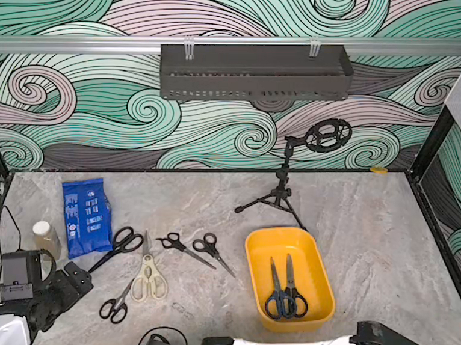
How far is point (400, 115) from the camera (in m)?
1.141
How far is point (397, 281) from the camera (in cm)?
101.1
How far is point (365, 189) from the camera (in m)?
1.208
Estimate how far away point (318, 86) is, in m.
0.914
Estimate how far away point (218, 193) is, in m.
1.188
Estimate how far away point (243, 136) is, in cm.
120.4
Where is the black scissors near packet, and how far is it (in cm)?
(124, 240), 107.9 cm
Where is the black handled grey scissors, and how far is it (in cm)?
(116, 310), 95.9 cm
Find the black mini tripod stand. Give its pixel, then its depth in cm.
(321, 136), 95.3 cm
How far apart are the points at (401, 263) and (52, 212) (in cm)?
87.8
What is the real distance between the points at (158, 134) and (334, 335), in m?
0.665
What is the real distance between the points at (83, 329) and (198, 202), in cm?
43.9
